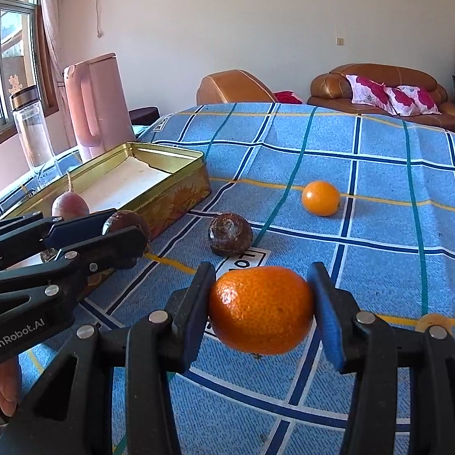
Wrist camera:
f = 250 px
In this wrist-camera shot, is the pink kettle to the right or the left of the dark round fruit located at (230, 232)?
left
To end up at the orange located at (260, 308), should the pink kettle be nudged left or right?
right
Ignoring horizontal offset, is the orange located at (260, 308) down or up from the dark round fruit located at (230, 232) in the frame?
down
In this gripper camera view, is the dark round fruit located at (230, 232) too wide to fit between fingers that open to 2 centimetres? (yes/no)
yes
